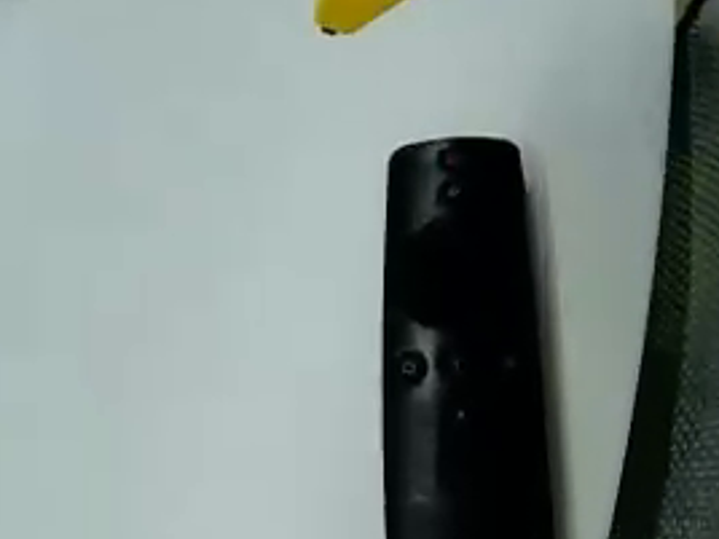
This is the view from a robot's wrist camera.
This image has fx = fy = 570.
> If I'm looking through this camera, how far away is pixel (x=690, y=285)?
13.7 cm
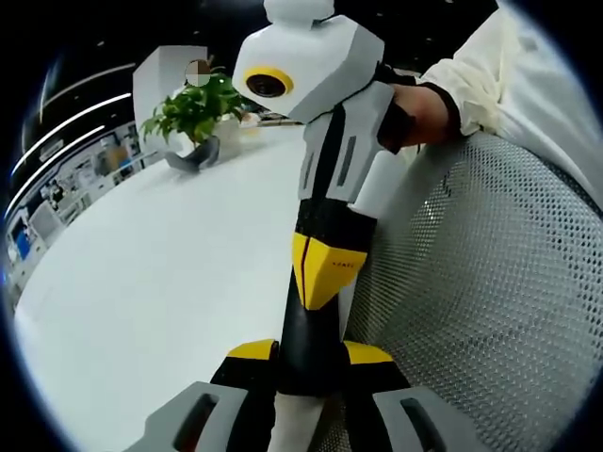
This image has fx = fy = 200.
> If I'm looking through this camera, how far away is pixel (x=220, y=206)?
29.0 cm
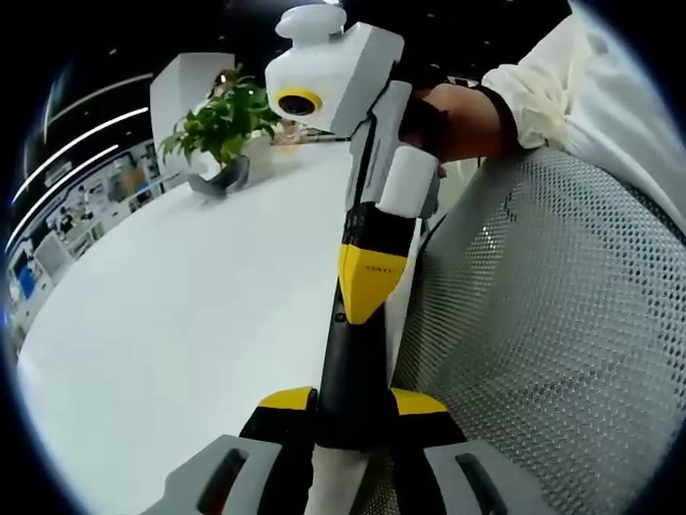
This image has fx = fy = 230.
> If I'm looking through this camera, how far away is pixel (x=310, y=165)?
64.2 cm
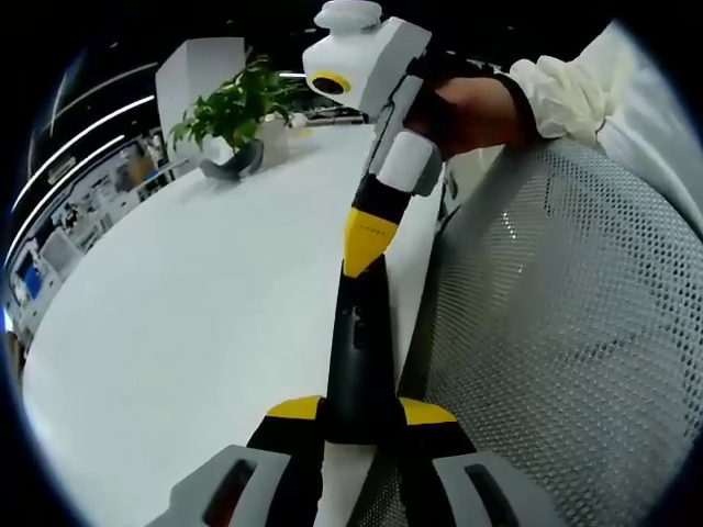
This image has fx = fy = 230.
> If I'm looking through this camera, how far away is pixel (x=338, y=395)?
10.2 cm
